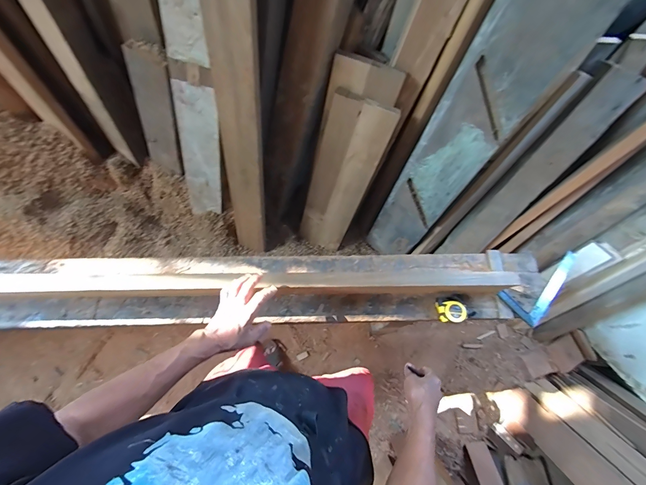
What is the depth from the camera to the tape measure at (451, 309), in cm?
80.6
